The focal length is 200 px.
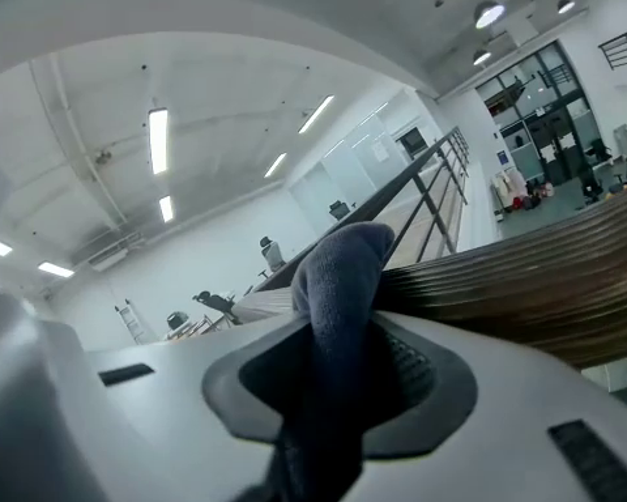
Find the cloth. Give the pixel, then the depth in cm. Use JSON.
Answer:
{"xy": [335, 317], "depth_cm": 11.0}

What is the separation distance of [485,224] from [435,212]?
2.813ft

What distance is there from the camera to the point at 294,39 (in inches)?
36.17

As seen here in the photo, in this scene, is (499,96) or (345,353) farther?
(499,96)

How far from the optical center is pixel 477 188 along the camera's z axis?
2334 mm

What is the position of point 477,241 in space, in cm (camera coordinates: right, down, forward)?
(151.3, -3.5, 147.9)

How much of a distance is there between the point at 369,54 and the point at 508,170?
697.9cm

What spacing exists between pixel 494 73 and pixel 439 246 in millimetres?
7228

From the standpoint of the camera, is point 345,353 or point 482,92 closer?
point 345,353

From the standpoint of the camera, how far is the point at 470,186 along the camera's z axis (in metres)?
2.594

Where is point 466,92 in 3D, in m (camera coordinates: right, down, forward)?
(5.155, -5.218, 4.098)

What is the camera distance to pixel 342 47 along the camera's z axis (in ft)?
3.866

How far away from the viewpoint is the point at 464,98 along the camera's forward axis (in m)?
4.284

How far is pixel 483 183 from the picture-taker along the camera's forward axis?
7.633ft

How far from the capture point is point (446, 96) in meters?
4.406

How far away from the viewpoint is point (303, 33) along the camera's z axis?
2.891ft

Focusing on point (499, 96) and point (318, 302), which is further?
point (499, 96)

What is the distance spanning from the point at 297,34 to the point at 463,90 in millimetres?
7184

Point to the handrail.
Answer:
[597,272]
